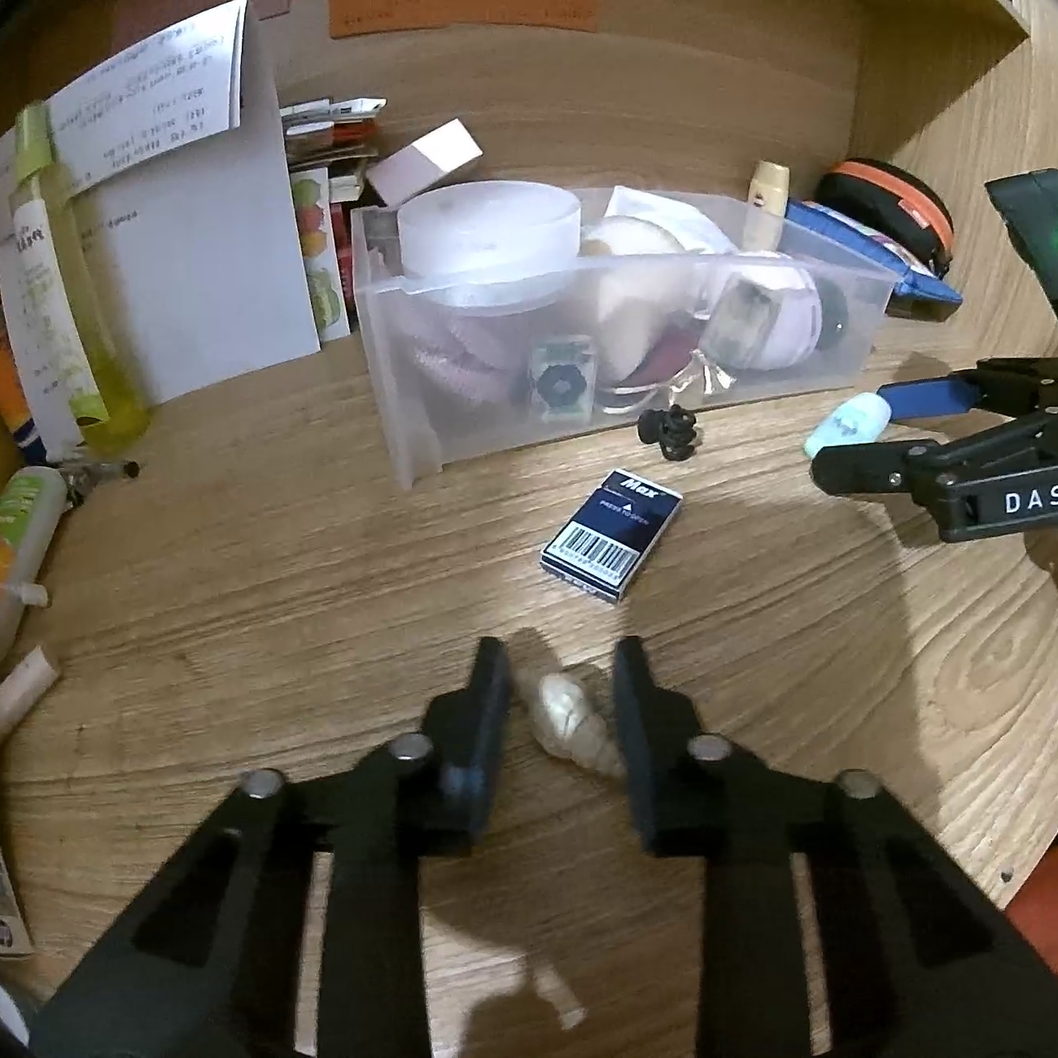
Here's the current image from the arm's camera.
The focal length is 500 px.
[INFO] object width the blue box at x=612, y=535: 1.1 inches.
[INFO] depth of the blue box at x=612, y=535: 6.0 inches.
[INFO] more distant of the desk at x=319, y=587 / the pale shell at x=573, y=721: The desk.
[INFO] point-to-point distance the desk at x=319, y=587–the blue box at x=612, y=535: 3.7 inches.
